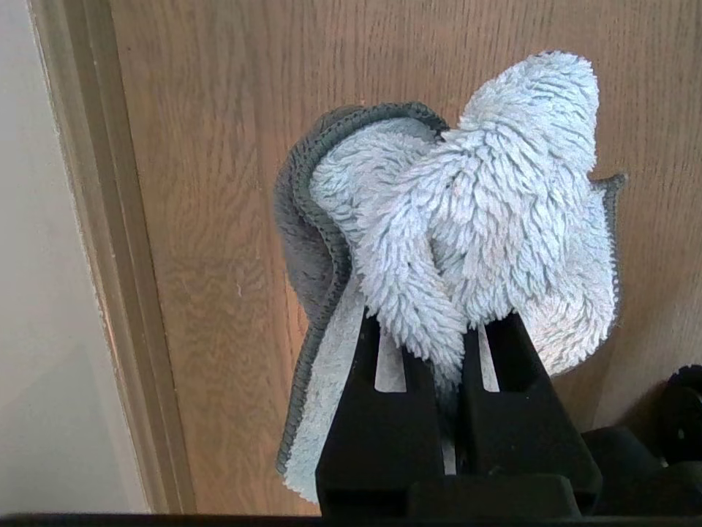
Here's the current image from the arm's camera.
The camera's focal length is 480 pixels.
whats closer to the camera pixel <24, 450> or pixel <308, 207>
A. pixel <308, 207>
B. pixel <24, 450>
A
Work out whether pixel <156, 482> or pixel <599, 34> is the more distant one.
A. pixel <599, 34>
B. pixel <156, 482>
B
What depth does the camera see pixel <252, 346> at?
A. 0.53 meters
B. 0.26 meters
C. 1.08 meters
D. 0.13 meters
A
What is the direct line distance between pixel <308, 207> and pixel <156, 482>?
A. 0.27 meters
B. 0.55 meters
B
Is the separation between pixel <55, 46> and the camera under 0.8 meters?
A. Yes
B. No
A
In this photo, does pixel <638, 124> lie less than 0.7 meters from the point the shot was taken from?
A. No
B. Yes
B
